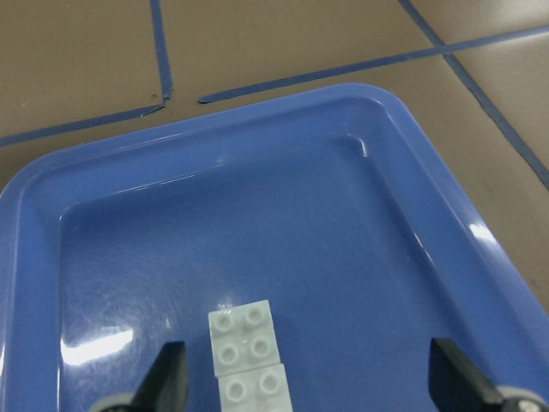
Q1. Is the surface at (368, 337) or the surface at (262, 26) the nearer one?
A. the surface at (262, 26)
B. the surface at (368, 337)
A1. B. the surface at (368, 337)

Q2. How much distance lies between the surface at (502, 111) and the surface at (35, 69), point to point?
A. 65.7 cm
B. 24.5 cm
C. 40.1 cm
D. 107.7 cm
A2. C. 40.1 cm

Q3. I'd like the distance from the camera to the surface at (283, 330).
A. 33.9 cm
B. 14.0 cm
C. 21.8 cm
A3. C. 21.8 cm

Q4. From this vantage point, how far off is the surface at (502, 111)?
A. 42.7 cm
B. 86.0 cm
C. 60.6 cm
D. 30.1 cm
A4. D. 30.1 cm

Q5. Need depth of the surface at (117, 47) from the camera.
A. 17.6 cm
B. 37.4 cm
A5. B. 37.4 cm

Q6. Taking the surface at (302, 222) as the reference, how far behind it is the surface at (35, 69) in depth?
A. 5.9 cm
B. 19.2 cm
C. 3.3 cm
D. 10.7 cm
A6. D. 10.7 cm

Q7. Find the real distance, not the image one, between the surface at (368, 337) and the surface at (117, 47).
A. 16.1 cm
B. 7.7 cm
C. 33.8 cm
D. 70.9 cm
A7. C. 33.8 cm

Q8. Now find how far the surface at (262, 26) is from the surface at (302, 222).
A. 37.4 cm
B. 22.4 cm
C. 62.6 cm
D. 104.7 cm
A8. B. 22.4 cm

